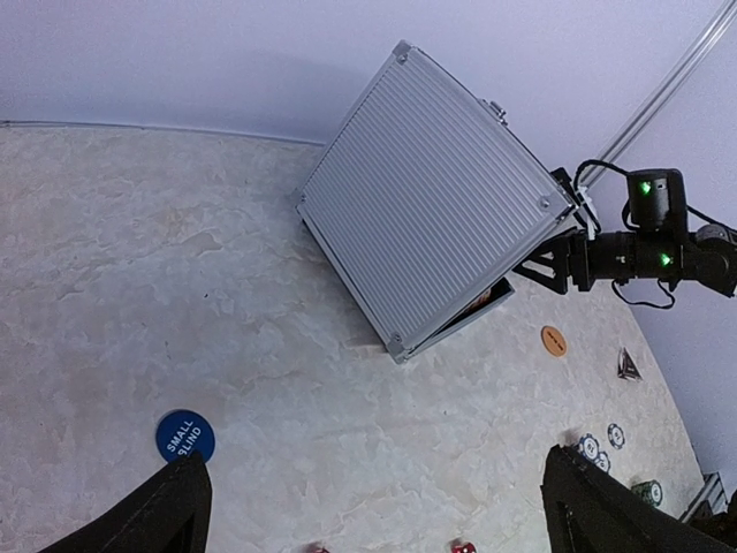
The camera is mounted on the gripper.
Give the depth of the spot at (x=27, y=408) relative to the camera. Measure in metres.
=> ~0.233 m
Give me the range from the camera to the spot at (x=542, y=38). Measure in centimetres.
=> ~52.8 cm
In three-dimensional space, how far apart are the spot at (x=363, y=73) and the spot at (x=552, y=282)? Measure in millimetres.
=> ~375 mm
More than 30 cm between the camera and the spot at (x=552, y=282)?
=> yes
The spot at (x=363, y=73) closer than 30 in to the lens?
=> yes
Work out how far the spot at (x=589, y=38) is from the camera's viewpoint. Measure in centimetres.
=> ~53.7 cm
